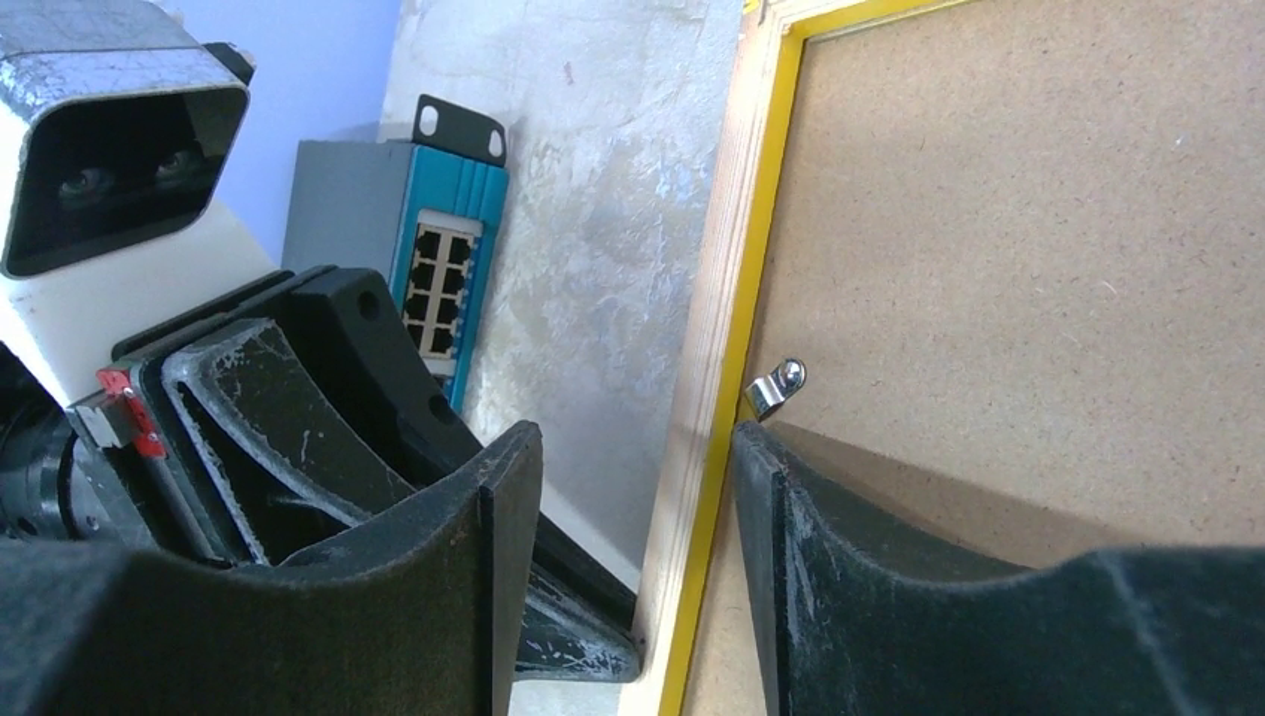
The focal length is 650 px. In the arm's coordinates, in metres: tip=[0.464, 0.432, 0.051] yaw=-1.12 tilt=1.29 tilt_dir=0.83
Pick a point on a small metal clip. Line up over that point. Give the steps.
Small metal clip: pixel (774, 387)
Where the gripper would land: (684, 438)
Error right in the picture ≈ 0.023 m
Error up in the picture ≈ 0.010 m
Picture right, in the arm's axes = (cos(yaw), sin(yaw)) = (cos(-1.12), sin(-1.12)) = (0.436, -0.900)
Picture up, in the arm's axes = (-sin(yaw), cos(yaw)) = (0.900, 0.436)
Move = error right × picture right + error up × picture up = 0.023 × (0.436, -0.900) + 0.010 × (0.900, 0.436) = (0.019, -0.016) m
Goal = tip + move = (0.464, 0.432) + (0.019, -0.016) = (0.483, 0.416) m
Length of the move = √(0.019² + (-0.016)²) = 0.025 m
Lined up to begin with (within 0.02 m)? 0.025 ≥ 0.02, so no
